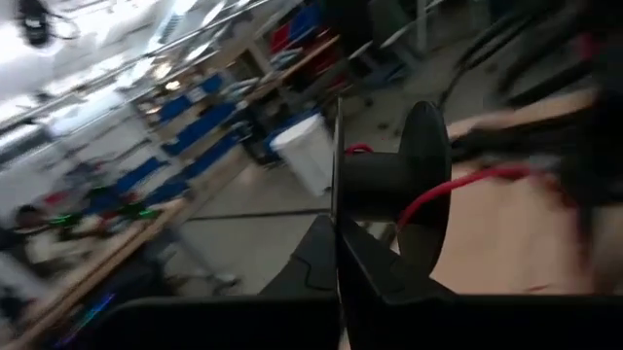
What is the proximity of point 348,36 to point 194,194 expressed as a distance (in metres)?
3.097

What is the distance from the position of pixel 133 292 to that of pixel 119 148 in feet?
11.836

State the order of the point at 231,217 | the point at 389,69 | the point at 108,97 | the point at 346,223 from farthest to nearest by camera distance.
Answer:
1. the point at 108,97
2. the point at 231,217
3. the point at 389,69
4. the point at 346,223

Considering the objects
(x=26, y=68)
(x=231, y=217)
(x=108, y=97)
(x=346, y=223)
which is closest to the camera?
(x=346, y=223)

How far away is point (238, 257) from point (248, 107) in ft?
6.097

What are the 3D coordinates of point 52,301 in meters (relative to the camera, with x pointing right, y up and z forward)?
(-1.547, -0.736, 1.843)

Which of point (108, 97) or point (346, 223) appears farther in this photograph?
point (108, 97)

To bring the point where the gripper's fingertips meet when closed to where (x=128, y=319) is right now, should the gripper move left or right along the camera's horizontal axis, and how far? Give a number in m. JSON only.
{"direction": "left", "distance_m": 0.031}

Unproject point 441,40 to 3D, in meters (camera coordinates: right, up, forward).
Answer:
(1.781, 1.915, 4.353)

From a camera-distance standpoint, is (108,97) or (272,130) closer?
(272,130)

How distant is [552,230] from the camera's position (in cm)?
39.8

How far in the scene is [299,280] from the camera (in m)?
0.063

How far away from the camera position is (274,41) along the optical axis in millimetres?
4804

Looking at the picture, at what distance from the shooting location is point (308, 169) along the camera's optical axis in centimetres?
266.6

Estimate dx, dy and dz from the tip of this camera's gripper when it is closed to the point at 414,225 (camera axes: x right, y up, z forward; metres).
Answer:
(0.033, -0.001, 0.024)

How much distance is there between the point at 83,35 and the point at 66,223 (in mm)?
3084

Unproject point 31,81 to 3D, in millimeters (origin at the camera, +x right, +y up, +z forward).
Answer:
(-3751, 1286, 4146)

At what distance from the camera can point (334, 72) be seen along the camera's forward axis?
12.069ft

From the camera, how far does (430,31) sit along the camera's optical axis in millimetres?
4392

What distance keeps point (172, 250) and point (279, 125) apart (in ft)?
6.205

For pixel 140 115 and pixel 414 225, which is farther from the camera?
pixel 140 115

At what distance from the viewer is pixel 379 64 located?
3.143 m

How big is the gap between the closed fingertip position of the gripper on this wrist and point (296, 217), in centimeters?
263.9

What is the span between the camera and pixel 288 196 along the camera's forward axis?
3.169 meters

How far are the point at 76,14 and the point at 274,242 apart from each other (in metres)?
4.240

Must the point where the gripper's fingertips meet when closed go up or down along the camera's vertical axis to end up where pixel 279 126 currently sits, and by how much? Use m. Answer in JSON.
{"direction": "up", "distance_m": 0.607}

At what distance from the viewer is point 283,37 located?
4.666m
